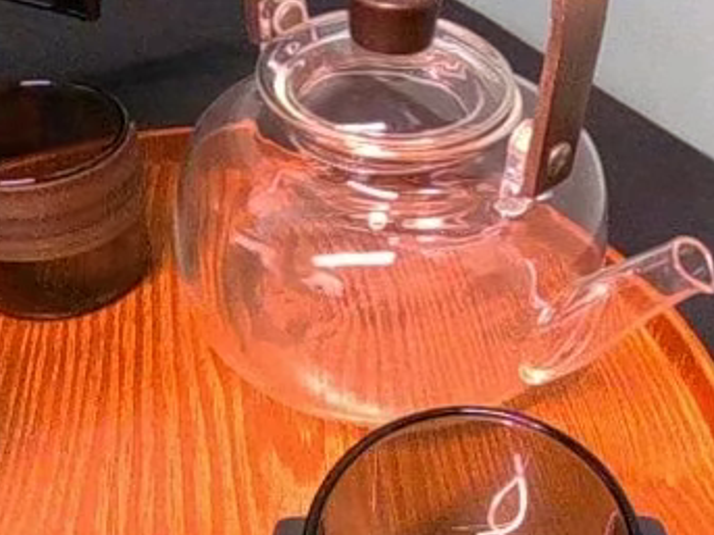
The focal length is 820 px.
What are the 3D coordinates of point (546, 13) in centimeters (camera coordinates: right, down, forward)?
(11.4, -15.2, 48.8)

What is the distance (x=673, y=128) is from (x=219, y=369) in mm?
285

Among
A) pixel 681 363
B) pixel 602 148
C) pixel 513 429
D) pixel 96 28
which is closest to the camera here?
pixel 513 429

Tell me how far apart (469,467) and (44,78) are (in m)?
0.355

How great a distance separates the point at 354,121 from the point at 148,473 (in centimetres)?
12.3

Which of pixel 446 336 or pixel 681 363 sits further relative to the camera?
pixel 681 363

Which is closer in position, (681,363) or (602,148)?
(681,363)

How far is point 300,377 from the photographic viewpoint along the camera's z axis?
9.88 inches

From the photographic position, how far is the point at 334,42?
254mm

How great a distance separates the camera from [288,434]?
0.265m

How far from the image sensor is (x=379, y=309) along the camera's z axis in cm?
23.3

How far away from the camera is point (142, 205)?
310mm

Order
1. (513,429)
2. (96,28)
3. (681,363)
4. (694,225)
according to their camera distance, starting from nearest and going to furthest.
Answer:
(513,429), (681,363), (694,225), (96,28)

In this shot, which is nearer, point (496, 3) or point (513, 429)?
point (513, 429)

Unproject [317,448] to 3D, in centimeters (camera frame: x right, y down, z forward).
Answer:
(-1.2, 5.7, 26.0)

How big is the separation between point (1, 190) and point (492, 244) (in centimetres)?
15.2

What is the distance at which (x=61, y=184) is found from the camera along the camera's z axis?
0.269m

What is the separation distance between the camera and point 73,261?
0.289m

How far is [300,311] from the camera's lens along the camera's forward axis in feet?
0.791

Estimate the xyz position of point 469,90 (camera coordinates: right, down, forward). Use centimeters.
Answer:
(3.3, -5.2, 24.0)

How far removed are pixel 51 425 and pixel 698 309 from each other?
24.3cm

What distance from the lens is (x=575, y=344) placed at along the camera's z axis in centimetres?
23.5

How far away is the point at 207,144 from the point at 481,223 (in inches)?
3.80
